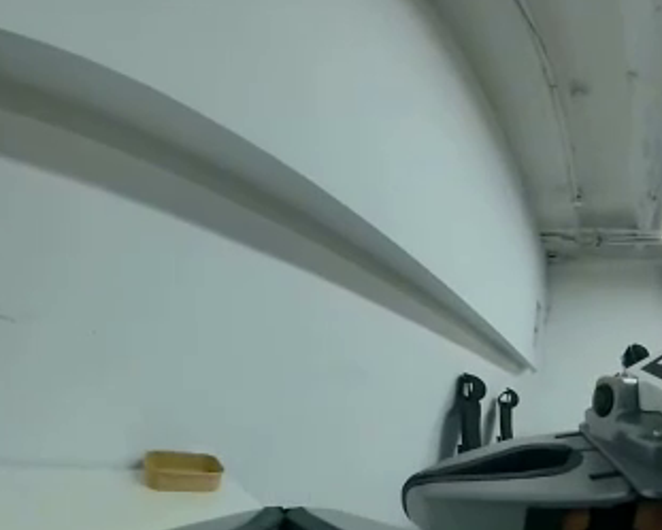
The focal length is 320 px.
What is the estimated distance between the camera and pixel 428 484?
0.431 feet

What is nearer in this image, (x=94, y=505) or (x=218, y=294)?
(x=94, y=505)

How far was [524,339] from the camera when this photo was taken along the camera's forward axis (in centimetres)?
294.8

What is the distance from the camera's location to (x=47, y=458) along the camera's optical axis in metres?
0.402

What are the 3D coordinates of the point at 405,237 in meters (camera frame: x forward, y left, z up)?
(1.159, -0.260, 0.100)

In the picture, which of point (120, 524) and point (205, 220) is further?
point (205, 220)

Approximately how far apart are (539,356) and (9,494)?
4.885 m

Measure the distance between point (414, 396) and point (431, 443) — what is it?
44.3 centimetres

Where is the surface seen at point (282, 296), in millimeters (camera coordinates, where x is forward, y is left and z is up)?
(916, 139, -89)

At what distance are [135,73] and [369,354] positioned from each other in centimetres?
112.2

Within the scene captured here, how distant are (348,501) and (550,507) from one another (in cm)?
130.5

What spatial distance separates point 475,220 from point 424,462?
1406 mm

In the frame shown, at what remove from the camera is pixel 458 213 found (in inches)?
63.20

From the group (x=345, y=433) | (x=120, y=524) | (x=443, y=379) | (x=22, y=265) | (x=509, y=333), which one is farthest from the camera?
(x=509, y=333)

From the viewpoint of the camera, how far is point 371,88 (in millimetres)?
1103

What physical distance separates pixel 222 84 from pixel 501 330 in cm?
225.9

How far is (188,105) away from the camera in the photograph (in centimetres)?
58.1

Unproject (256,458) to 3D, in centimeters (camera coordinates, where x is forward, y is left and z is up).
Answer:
(78.0, 20.4, -54.6)

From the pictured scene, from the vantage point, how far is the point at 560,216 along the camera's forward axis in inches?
137.19

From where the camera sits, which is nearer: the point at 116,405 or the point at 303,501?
the point at 116,405

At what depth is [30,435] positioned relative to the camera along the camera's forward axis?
391 millimetres

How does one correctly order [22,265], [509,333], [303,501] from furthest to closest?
[509,333] > [303,501] > [22,265]

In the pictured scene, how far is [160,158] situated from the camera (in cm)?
69.1
